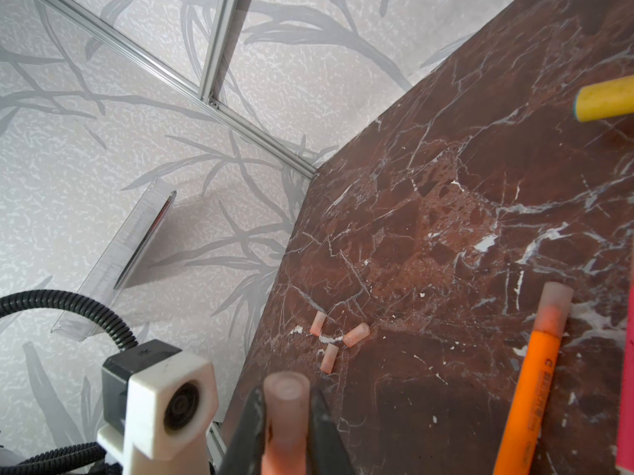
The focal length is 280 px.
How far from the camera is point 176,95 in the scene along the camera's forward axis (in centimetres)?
77.3

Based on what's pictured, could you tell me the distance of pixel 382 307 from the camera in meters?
0.370

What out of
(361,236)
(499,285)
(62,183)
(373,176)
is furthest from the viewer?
(62,183)

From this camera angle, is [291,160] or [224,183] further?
[291,160]

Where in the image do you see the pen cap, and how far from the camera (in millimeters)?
(286, 403), 80 millimeters

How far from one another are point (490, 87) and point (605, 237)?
9.84 inches

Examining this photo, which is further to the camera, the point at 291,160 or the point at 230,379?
the point at 291,160

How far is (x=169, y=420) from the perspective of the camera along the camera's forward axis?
0.366 ft

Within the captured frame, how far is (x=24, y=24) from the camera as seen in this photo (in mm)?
608

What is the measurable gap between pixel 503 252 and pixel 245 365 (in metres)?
0.581

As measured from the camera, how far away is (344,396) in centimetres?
35.1

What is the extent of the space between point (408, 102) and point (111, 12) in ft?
2.496

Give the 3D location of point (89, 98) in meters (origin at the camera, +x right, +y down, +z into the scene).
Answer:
(-0.587, -0.336, 0.654)

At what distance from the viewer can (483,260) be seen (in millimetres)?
288

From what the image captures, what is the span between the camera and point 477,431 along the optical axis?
22.7 cm

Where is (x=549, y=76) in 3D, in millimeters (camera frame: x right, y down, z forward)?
(238, -158, 328)

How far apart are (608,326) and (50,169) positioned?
0.916 meters

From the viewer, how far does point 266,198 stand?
2.827 ft
